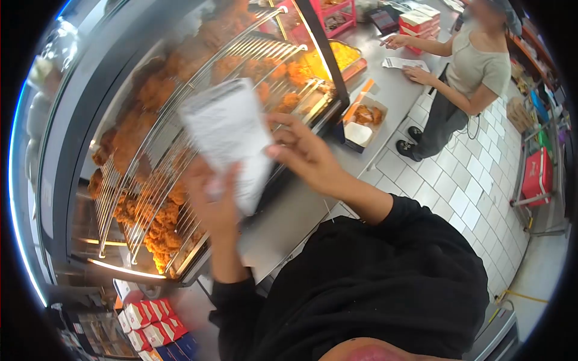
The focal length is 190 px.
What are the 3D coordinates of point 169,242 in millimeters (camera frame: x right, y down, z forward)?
(-381, 201, 449)

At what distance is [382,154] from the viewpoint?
1.35m

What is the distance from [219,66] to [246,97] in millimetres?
357

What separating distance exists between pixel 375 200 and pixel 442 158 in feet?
4.95

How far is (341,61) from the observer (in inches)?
26.31

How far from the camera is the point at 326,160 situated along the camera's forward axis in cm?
23.6

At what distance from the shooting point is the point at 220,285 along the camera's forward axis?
0.32 m

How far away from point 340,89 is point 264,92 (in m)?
0.23

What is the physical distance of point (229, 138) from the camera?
19.7 cm

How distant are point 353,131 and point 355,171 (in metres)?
0.14

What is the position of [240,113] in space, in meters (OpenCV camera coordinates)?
(-0.056, -0.066, 0.182)

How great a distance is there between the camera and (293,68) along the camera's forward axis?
0.50m

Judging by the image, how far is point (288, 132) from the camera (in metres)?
0.24

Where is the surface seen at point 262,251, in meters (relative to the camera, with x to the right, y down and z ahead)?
(-0.120, 0.288, 0.670)

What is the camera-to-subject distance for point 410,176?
126.9 centimetres

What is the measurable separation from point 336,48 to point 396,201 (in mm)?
732

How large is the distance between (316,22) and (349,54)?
43.8 cm

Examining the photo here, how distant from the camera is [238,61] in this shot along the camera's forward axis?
41.8 centimetres
